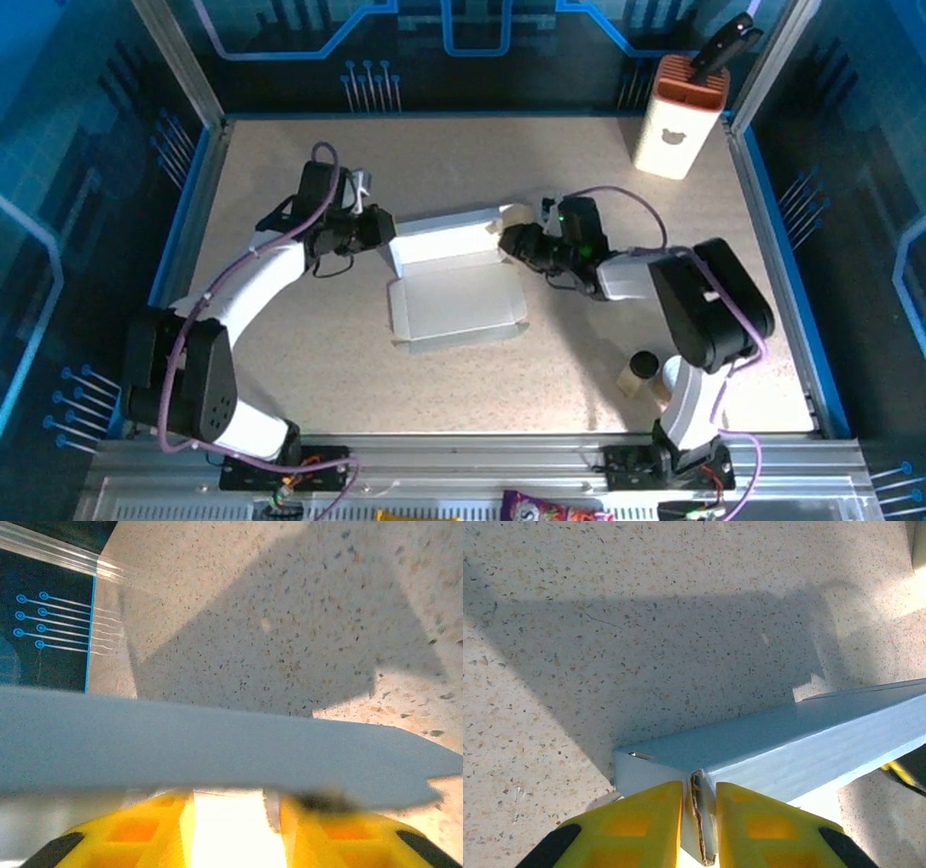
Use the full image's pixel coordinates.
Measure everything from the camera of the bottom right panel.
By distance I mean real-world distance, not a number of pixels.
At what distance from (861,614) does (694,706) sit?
28.5 cm

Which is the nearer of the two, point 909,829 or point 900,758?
point 900,758

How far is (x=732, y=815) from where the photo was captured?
0.07 metres

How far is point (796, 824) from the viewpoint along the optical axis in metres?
0.06

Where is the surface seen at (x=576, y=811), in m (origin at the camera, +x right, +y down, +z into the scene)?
(-0.080, 0.080, 0.190)

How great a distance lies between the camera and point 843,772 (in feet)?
0.41

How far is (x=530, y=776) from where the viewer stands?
179 millimetres

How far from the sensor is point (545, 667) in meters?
0.19

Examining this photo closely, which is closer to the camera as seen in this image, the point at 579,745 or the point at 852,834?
the point at 579,745

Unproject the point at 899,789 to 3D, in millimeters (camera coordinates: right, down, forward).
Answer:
(279, 130, 379)

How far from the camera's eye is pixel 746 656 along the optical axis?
0.27m

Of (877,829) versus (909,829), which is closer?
(877,829)

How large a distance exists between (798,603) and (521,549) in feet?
0.87

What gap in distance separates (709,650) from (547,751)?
0.15m

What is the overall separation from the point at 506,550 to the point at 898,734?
0.868 feet

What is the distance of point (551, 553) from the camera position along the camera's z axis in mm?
197

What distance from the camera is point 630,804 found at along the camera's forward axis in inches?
2.88

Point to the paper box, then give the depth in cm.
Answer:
(789, 737), 11.7 cm
